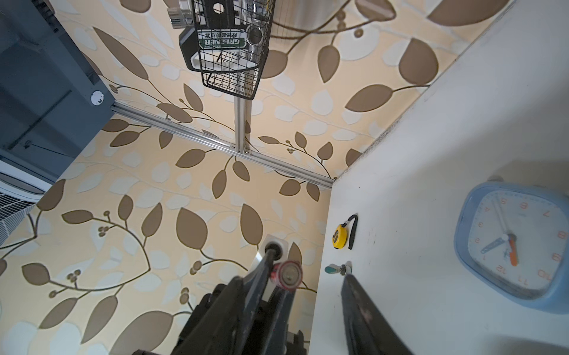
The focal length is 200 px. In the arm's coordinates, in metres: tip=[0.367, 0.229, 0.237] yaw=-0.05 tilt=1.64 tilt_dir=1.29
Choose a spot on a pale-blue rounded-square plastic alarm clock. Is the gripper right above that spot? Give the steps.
Pale-blue rounded-square plastic alarm clock: at (517, 242)
Where the gripper would land: right of the picture
Gap right in the picture ≈ 0.040 m (as if seen from straight overhead; perspective puts the point's pixel left of the landing spot)
Gap up in the picture ≈ 0.074 m
Picture right, in the arm's axes = (cos(yaw), sin(yaw)) = (cos(-0.05), sin(-0.05)) = (0.999, -0.050)
Picture up, in the arm's axes = (-sin(yaw), cos(yaw)) = (0.050, 0.999)
Move = gap right * picture right + gap up * picture up = 0.040 * (0.999, -0.050) + 0.074 * (0.050, 0.999) = (0.044, 0.072) m
Goal = tip + move = (0.367, 0.229) + (0.044, 0.072) = (0.411, 0.301) m
Distance to move = sqrt(0.044^2 + 0.072^2) = 0.084 m
Lined up (within 0.02 m)? 0.084 >= 0.02, so no
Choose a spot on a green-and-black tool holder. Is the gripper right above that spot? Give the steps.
Green-and-black tool holder: at (222, 41)
Where the gripper would land: right of the picture
Gap right in the picture ≈ 0.146 m (as if seen from straight overhead; perspective puts the point's pixel left of the landing spot)
Gap up in the picture ≈ 0.256 m
Picture right, in the arm's axes = (cos(yaw), sin(yaw)) = (cos(-0.05), sin(-0.05)) = (0.999, -0.050)
Picture up, in the arm's axes = (-sin(yaw), cos(yaw)) = (0.050, 0.999)
Move = gap right * picture right + gap up * picture up = 0.146 * (0.999, -0.050) + 0.256 * (0.050, 0.999) = (0.159, 0.248) m
Goal = tip + move = (0.367, 0.229) + (0.159, 0.248) = (0.526, 0.477) m
Distance to move = sqrt(0.159^2 + 0.248^2) = 0.295 m
Lined up (within 0.02 m)? 0.295 >= 0.02, so no
